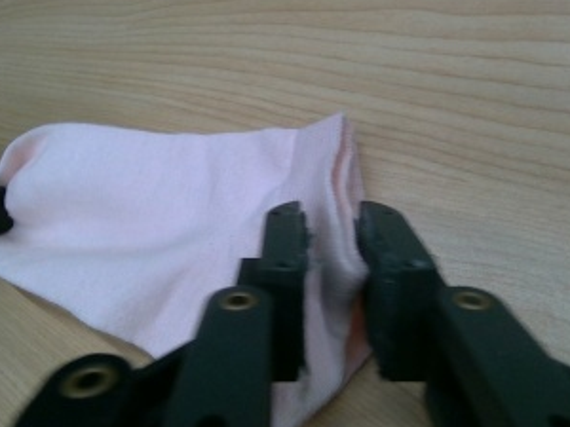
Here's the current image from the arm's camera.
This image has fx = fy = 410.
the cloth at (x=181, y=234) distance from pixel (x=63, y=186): 2.6 inches
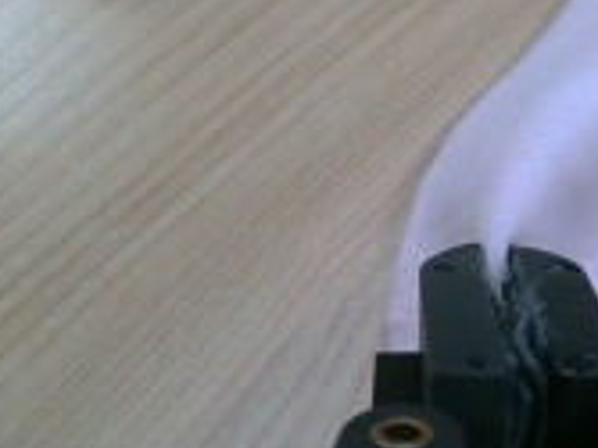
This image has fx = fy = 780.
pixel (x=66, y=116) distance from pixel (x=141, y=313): 1.8 inches
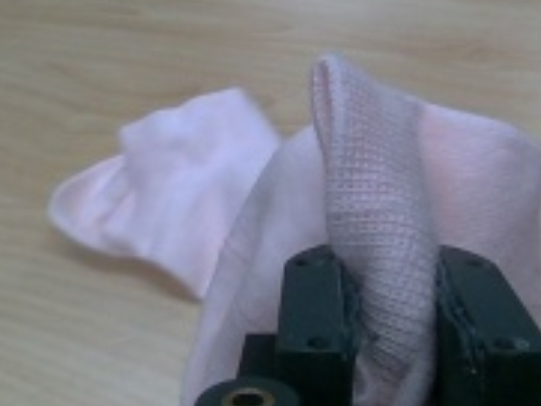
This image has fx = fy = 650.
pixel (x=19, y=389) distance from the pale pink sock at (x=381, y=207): 7.3 inches
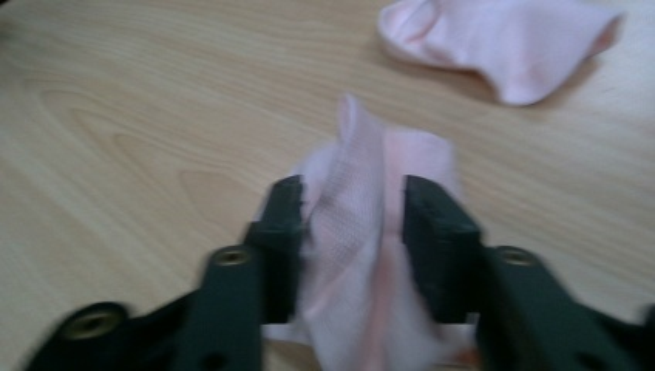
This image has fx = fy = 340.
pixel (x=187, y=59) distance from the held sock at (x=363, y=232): 7.5 inches
